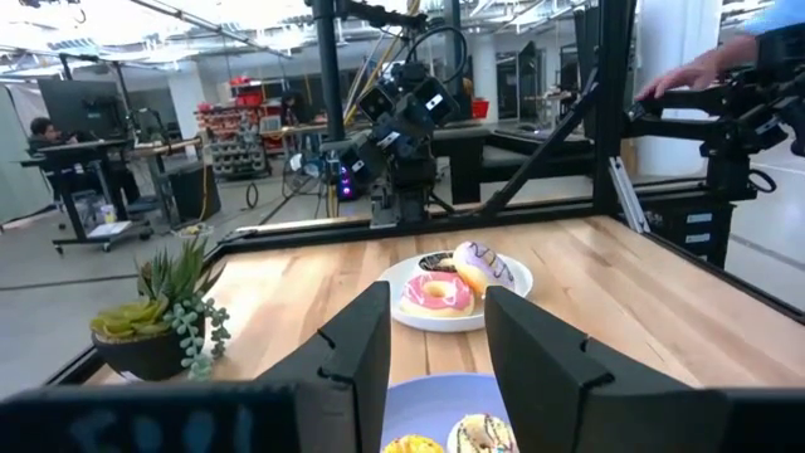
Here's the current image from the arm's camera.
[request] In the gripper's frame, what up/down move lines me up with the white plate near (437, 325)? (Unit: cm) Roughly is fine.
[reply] down by 16 centimeters
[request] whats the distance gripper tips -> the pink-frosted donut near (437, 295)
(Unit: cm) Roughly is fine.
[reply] approx. 31 centimeters
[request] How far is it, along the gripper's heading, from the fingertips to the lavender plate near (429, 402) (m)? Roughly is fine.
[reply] approx. 0.13 meters
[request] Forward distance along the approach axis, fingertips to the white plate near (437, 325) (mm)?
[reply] approx. 231 millimeters
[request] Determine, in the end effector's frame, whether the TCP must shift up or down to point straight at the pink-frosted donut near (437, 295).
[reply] down
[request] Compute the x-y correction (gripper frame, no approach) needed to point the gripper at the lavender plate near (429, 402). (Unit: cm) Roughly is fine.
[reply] right by 1 centimeter and down by 16 centimeters
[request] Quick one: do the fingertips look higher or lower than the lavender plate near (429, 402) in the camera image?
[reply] higher
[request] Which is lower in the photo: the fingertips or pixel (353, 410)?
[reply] pixel (353, 410)
